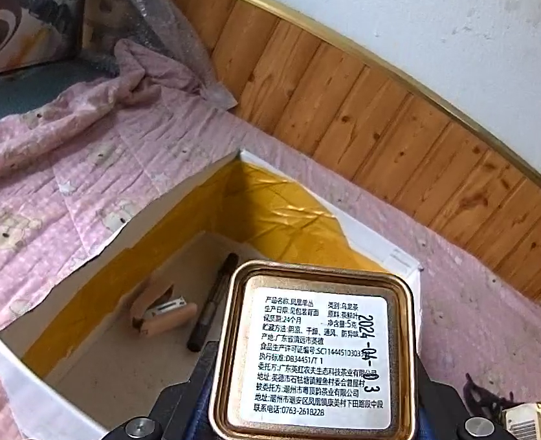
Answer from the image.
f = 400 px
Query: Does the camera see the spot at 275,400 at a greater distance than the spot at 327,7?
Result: No
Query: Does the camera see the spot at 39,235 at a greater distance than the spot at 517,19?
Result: No
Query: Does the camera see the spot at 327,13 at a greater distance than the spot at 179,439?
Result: Yes
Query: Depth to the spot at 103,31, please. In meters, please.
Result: Approx. 0.689 m
